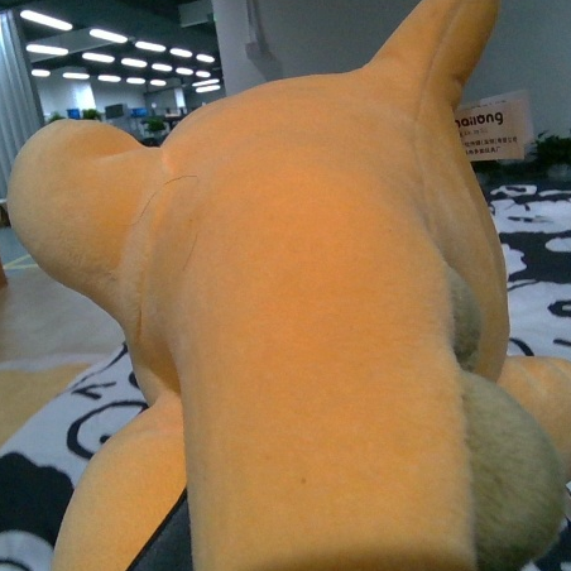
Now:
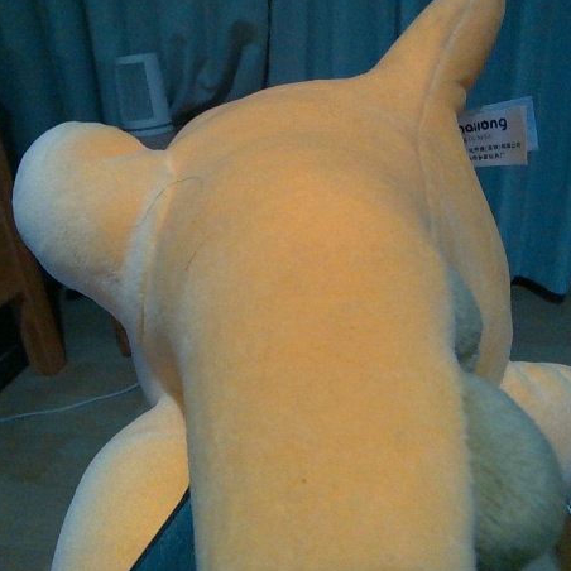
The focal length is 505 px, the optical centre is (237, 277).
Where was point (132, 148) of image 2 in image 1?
moved
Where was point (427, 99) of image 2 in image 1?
moved
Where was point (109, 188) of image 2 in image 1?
moved
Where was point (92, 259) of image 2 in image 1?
moved
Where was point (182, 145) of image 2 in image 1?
moved
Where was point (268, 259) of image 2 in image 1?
moved
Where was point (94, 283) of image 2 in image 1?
moved
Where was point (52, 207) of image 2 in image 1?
moved
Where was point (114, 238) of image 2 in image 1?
moved
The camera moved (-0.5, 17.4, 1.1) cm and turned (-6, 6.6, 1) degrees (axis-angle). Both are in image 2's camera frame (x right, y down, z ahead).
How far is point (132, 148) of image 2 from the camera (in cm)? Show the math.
In image 1: it moved, so can't triangulate
Depth by eye ≈ 13.5 cm
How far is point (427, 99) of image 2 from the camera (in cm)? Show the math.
In image 1: it moved, so can't triangulate
Depth by eye ≈ 15.4 cm
